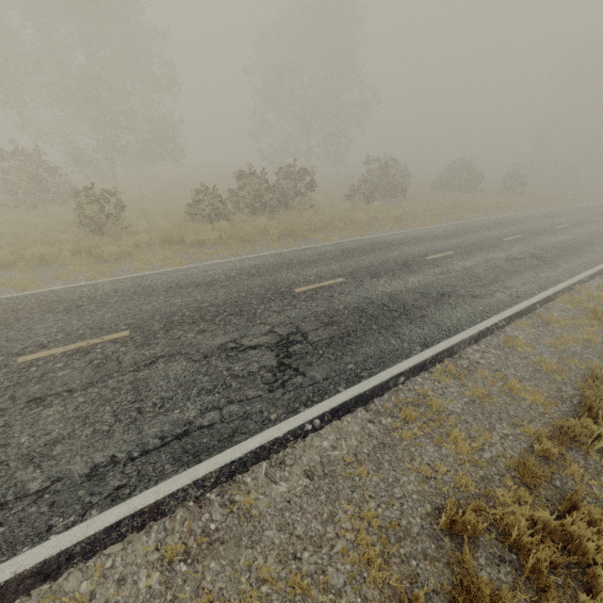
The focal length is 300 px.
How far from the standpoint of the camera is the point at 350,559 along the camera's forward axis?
311 cm

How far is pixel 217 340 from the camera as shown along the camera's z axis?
20.1ft

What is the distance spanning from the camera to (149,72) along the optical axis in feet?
86.3

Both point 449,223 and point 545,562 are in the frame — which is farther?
point 449,223

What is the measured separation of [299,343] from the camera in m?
6.19

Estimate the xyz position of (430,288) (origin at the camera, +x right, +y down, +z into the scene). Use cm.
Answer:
(379, -37, 888)

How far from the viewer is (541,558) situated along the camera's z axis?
9.74 ft

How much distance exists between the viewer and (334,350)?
239 inches

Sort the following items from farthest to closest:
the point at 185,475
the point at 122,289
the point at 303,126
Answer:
the point at 303,126 → the point at 122,289 → the point at 185,475

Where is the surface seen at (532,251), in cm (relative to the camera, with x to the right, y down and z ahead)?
(982, -214, 1280)

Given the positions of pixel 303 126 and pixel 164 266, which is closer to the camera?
pixel 164 266

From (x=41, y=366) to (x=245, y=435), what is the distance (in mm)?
3885

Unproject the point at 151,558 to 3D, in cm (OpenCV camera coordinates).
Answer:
(-154, 264, 310)

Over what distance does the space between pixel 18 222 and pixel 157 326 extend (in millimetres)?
13228

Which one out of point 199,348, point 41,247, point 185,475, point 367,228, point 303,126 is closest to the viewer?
point 185,475

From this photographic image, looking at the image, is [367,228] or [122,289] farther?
[367,228]

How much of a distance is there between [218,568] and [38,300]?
7.72 m

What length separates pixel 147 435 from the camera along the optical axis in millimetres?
4156

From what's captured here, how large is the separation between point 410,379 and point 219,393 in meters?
3.45

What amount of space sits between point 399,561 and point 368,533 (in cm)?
37

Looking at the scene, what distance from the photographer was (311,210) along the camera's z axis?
1816 cm

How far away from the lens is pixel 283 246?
511 inches
